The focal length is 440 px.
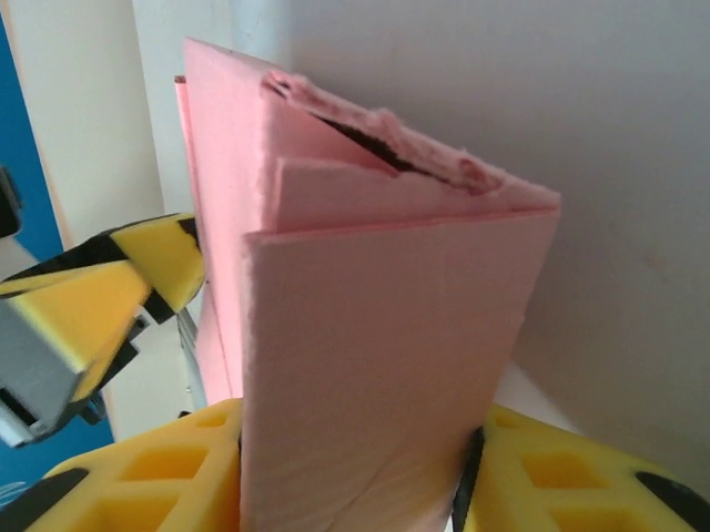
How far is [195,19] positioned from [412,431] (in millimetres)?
304

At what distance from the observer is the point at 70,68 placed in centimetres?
51.4

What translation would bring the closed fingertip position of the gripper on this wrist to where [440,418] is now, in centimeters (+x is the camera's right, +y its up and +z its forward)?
(1.3, 0.9, -2.3)

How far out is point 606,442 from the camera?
8.6 cm

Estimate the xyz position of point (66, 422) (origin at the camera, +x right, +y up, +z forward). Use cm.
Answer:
(-11.9, -6.5, 17.8)

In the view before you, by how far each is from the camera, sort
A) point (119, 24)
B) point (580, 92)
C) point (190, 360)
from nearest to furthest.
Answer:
1. point (580, 92)
2. point (119, 24)
3. point (190, 360)

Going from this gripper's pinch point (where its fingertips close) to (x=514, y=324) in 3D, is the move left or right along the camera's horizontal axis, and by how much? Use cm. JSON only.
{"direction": "right", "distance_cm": 2.4}

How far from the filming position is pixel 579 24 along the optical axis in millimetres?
75

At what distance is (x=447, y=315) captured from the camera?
6.1cm

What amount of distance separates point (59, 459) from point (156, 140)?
46.5 centimetres

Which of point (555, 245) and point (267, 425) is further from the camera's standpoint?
point (555, 245)

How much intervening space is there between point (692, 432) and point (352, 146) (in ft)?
0.24

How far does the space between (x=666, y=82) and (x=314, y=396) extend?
0.07m

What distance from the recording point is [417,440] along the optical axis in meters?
0.07

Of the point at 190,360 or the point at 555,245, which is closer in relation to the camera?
the point at 555,245

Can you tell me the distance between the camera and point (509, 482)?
0.198 ft

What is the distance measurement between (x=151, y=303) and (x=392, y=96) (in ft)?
0.66

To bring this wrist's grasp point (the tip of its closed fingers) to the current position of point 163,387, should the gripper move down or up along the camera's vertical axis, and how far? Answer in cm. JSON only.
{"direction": "down", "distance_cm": 16.6}

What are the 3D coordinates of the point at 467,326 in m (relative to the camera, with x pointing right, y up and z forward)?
(0.017, -0.009, 0.064)

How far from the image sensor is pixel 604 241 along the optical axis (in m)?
0.08

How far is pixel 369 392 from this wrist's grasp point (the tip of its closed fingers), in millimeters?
36

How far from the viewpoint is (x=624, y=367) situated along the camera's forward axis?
0.08 meters

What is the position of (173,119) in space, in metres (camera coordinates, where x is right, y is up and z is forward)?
(-0.171, 0.140, 0.412)

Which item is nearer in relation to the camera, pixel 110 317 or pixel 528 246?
pixel 528 246

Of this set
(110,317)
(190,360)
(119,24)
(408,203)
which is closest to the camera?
(408,203)

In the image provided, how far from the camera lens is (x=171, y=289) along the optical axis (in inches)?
9.92
